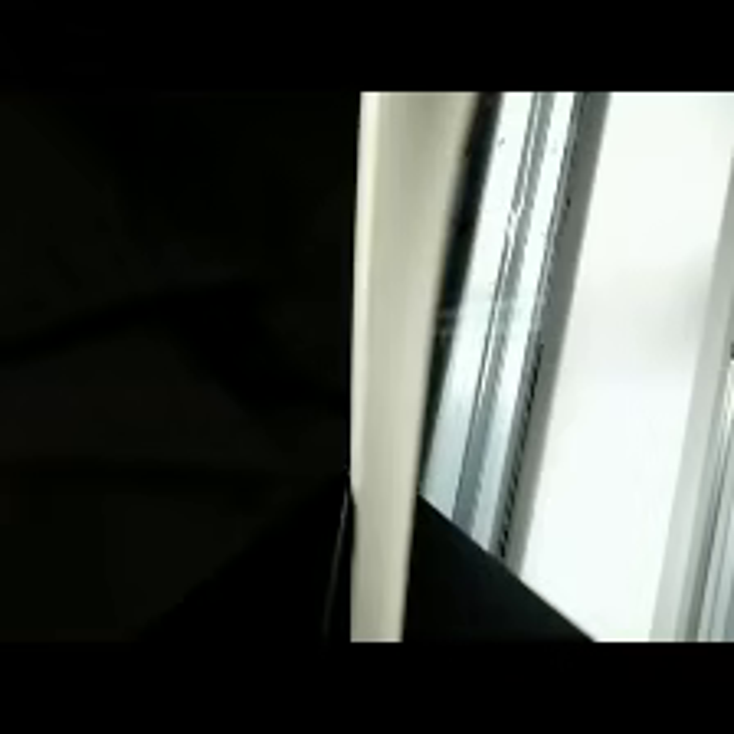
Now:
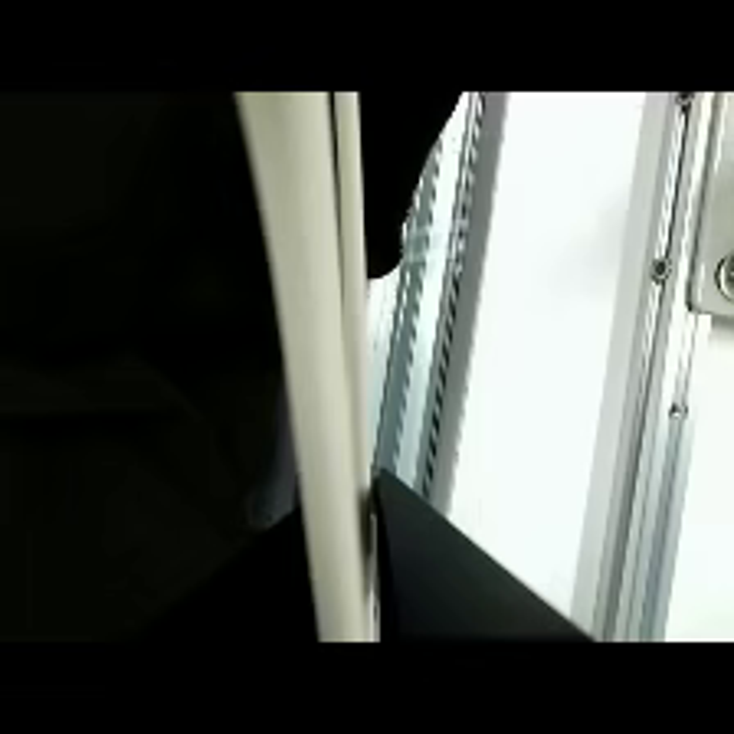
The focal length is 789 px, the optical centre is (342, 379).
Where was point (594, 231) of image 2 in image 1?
[674, 311]
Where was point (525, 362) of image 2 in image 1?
[602, 433]
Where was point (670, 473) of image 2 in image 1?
out of view
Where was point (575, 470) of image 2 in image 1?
[650, 540]
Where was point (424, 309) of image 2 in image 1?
[505, 379]
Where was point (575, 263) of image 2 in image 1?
[654, 341]
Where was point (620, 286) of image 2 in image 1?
[700, 365]
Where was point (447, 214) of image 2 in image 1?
[530, 292]
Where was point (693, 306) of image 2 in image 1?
out of view
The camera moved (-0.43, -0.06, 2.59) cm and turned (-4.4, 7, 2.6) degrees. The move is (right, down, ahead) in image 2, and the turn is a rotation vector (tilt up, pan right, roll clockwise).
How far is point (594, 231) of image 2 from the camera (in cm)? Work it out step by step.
In image 1: (674, 311)
Lens distortion: small
Corrected for the turn = (674, 311) rotated by (4.4, -7, -2.6) degrees = (564, 241)
Disparity in x = 564 − 594 = -30 px
Pixels from centre = 564 − 342 = 222 px
Depth = (focal length × move right − pixels from centre × move ahead) / disparity = (789 × (-0.43) − 222 × 2.59) / (-30) = (-339.27 − 574.98) / (-30) = -914.25 / (-30) = 30.5 cm
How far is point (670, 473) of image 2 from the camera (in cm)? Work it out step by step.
In image 1: out of view, so can't triangulate
Depth by eye ≈ 32.1 cm
